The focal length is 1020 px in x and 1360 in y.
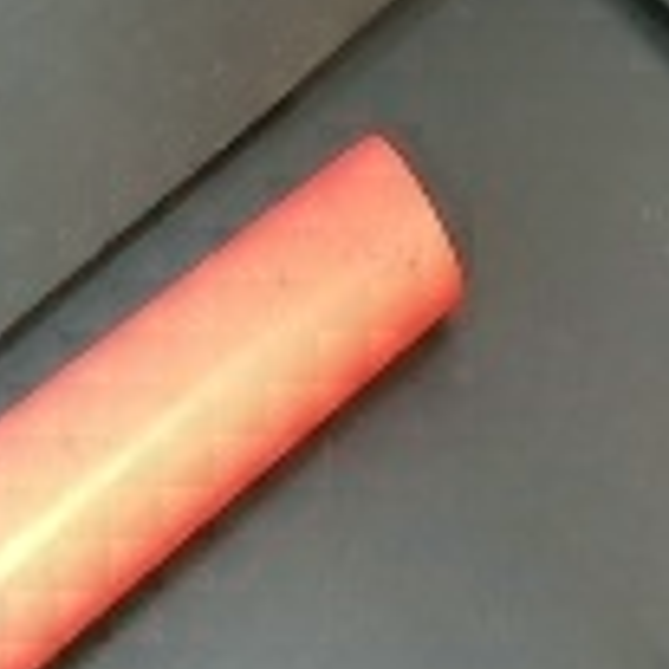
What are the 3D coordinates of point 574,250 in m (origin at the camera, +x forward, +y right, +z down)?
(0.331, 0.080, -0.021)

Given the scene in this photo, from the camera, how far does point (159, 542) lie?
288 mm

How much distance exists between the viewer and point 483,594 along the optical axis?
0.951ft

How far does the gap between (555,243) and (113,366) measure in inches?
5.55

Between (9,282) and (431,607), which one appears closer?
(431,607)

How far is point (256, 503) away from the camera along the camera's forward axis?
312 mm

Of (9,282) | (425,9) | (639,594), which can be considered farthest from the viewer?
(425,9)

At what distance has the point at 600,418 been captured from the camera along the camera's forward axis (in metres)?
0.31

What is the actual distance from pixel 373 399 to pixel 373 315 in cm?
2.9

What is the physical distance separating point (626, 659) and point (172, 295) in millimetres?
149

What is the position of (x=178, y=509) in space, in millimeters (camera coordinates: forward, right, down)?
(288, -40, 34)

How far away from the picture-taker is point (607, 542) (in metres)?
0.29

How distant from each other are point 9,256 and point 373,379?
116 millimetres

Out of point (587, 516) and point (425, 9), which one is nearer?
point (587, 516)

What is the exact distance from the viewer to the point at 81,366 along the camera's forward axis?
0.30 metres

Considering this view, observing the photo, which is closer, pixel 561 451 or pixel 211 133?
pixel 561 451

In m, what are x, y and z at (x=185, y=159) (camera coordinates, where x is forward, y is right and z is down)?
(0.353, -0.049, -0.045)

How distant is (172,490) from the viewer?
0.937 ft

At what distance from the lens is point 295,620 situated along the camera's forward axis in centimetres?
29.6

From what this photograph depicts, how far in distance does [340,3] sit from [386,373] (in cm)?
11.0

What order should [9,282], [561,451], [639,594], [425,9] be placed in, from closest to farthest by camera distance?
[639,594] < [561,451] < [9,282] < [425,9]

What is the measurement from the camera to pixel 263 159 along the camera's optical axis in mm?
362

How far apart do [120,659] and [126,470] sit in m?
0.04
